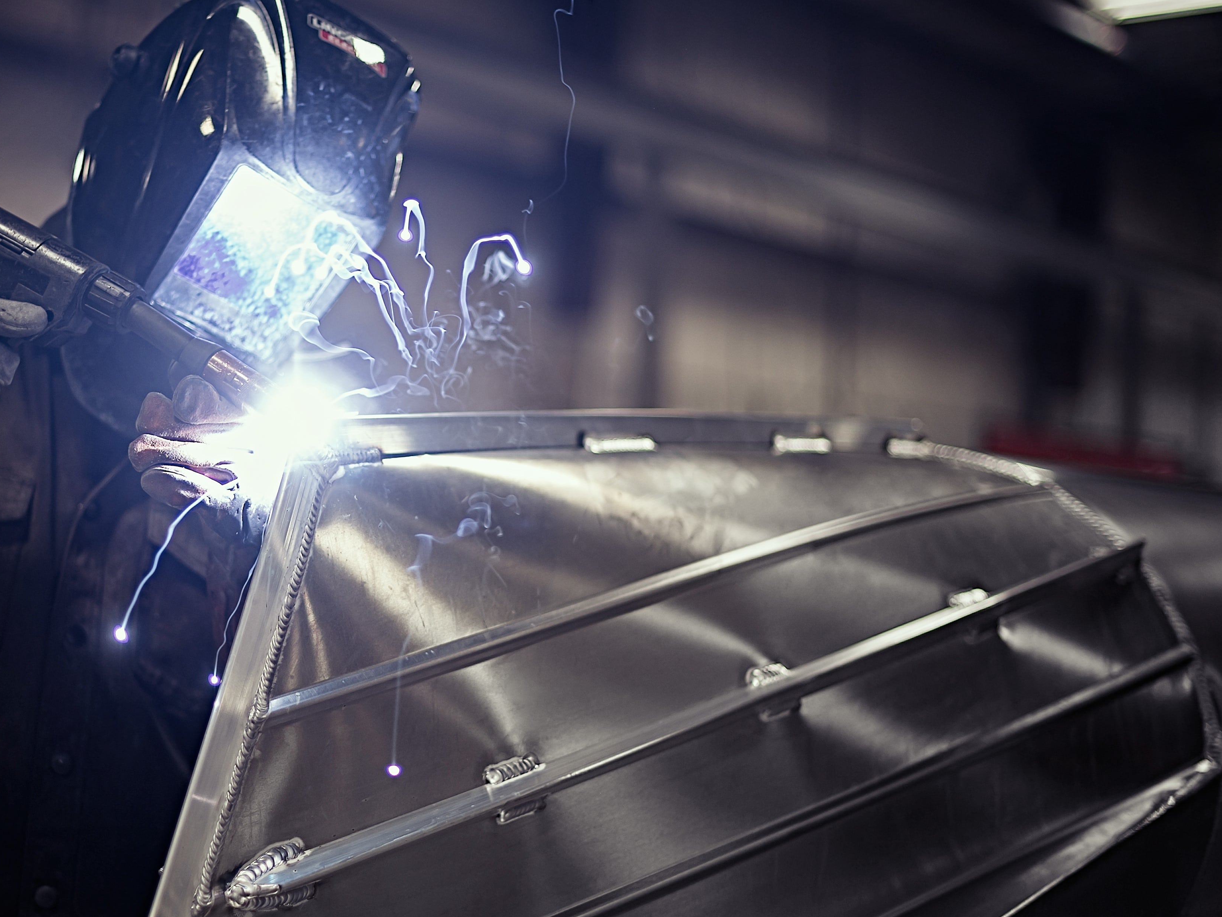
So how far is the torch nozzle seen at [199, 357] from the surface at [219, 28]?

28.2 cm

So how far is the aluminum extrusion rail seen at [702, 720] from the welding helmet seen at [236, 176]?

53.1 cm

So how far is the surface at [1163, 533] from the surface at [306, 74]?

87.6 cm

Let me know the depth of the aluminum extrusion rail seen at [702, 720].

70.0 cm

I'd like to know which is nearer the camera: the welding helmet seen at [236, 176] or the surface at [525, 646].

The surface at [525, 646]

